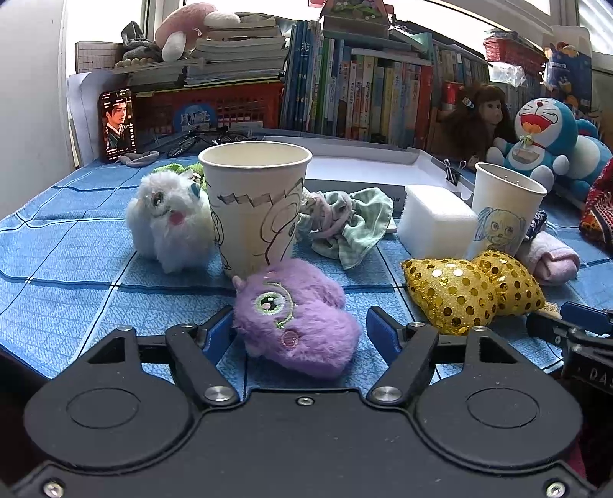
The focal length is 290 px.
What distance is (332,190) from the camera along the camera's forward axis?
0.300 metres

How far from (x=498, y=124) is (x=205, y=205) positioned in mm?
677

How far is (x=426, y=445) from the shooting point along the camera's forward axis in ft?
0.137

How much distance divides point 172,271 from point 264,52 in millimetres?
503

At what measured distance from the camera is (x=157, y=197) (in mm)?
192

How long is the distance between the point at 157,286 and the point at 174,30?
56.8 cm

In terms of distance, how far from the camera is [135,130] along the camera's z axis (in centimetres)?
49.4

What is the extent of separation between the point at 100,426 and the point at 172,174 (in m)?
0.194

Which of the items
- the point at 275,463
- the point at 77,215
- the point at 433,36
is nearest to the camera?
the point at 275,463

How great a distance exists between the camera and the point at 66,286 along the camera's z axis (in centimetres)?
17.5

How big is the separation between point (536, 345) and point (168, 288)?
11.08 inches

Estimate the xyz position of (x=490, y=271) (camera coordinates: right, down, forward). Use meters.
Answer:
(0.137, 0.022, 0.180)

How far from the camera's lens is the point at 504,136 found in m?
0.534

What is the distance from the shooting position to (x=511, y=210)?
197mm

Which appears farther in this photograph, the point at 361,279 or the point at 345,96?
the point at 345,96

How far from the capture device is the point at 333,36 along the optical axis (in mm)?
524

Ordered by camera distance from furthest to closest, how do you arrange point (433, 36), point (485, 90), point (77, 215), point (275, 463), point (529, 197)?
point (433, 36) > point (485, 90) > point (77, 215) > point (529, 197) > point (275, 463)

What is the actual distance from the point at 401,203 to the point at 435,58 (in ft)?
1.813

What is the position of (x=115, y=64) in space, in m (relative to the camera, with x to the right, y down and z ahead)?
(-0.445, -0.414, 0.461)

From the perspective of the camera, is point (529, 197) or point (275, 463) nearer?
point (275, 463)

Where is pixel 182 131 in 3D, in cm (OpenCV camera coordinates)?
(-27.2, -24.6, 56.4)

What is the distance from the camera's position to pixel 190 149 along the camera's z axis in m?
0.506

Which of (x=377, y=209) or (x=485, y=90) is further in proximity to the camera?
(x=485, y=90)
